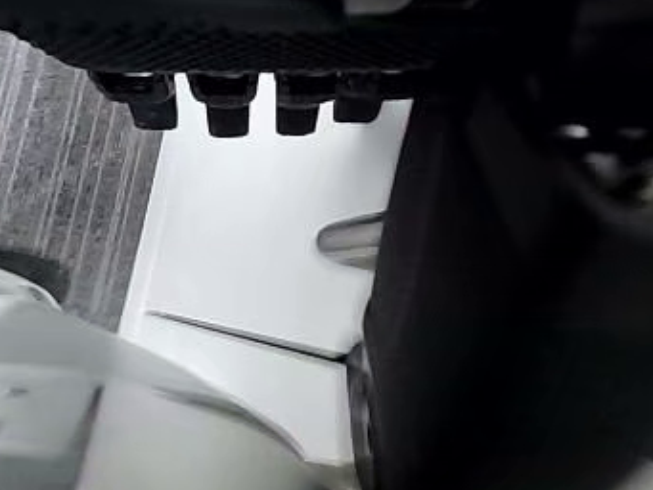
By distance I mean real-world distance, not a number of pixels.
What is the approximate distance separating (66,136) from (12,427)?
50.4 centimetres

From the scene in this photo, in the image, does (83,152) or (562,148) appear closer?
(562,148)

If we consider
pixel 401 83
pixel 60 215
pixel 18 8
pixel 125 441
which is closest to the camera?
pixel 18 8

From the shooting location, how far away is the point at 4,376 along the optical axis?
0.537 feet

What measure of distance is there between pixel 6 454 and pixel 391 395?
0.094 m

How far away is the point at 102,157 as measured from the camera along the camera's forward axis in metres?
0.586

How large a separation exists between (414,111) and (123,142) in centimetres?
59.0

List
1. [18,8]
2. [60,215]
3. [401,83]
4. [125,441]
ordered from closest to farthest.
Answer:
[18,8] → [401,83] → [125,441] → [60,215]

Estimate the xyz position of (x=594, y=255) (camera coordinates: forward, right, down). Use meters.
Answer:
(0.052, 0.023, 0.001)

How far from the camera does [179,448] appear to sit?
0.398 ft

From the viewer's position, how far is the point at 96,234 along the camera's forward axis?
1.913 ft

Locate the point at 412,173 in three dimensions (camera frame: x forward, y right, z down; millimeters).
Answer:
(66, 10, -8)

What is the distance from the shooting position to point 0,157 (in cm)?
53.2

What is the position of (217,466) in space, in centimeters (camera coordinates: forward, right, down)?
(11.4, -2.2, 4.4)

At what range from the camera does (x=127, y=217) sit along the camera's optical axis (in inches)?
23.64

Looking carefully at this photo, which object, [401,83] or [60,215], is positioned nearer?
[401,83]

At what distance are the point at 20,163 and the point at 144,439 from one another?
0.510m

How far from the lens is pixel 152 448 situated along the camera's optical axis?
121 millimetres

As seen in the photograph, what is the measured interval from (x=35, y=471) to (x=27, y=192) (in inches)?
20.00

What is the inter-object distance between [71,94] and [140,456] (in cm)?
54.5

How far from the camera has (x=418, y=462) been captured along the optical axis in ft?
0.235

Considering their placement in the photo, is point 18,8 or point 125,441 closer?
point 18,8

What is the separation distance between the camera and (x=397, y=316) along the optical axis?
0.229ft
